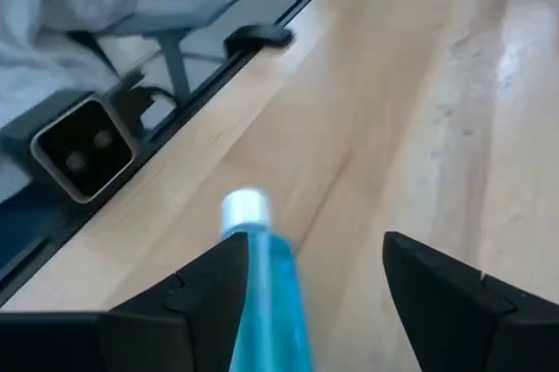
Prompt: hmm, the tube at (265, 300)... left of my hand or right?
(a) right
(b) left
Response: (b) left

